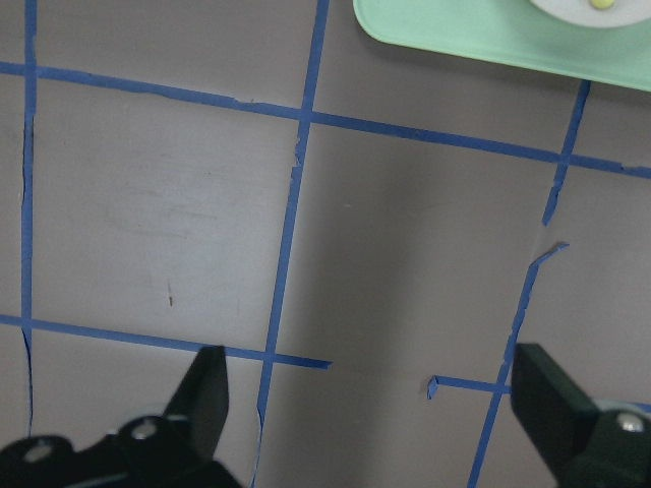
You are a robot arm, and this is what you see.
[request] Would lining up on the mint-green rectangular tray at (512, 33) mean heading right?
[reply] yes
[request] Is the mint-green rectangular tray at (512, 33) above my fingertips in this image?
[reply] yes
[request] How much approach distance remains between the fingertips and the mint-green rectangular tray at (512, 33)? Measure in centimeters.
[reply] 28.1 cm
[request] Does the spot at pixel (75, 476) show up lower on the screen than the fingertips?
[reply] yes
